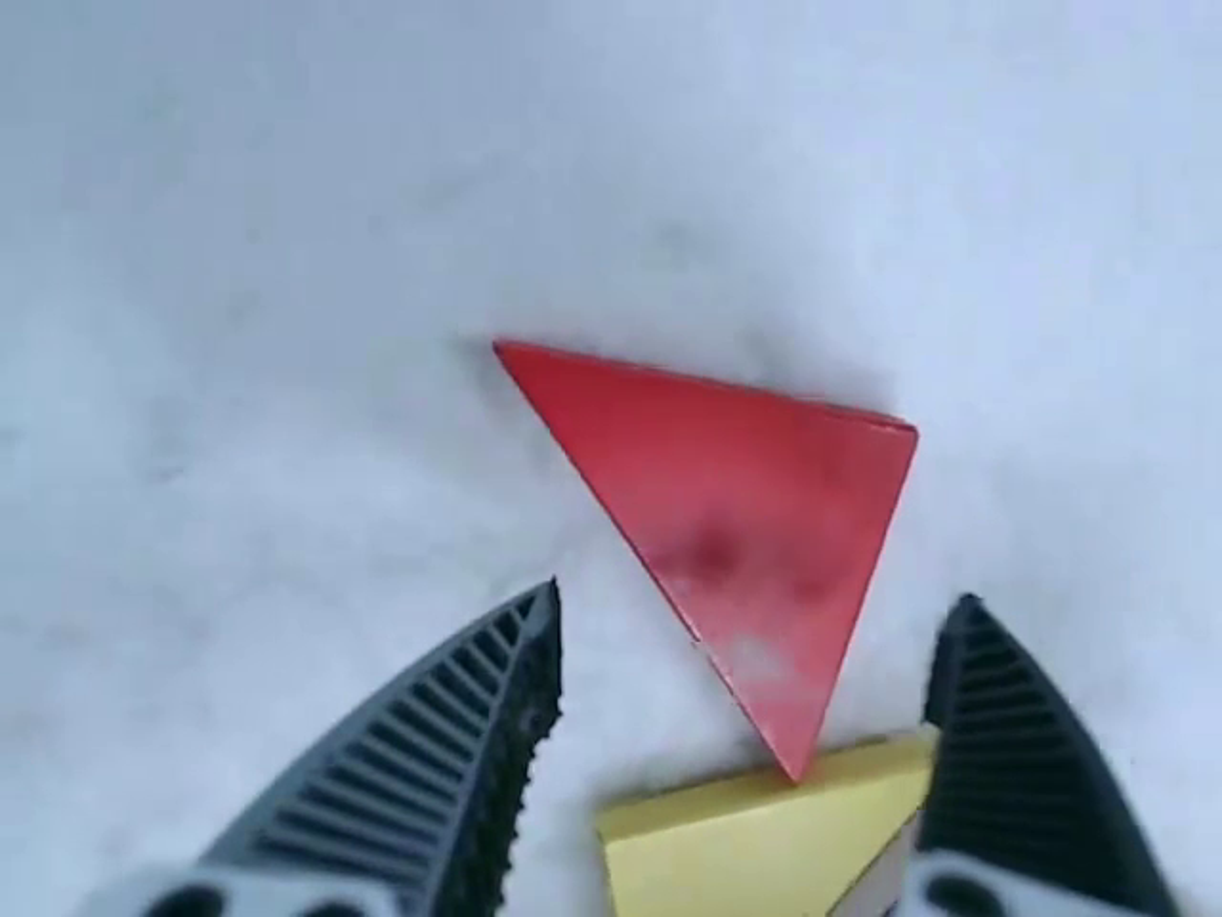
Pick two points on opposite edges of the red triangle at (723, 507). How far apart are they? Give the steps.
Actual span ≈ 4.4 cm
Endpoints: (642, 564), (865, 409)
Apparent span = √((865 − 642)² + (564 − 409)²) = 272 px
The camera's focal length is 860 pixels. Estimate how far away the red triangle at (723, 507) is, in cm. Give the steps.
Depth = focal length × actual span ÷ apparent span = 860 × 4.4 ÷ 272 = 13.9 cm
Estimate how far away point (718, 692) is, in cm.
15.7
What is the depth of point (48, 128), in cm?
11.7
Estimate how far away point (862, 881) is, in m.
0.165
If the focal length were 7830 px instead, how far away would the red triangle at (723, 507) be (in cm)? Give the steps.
Depth = focal length × actual span ÷ apparent span = 7830 × 4.4 ÷ 272 = 126.7 cm
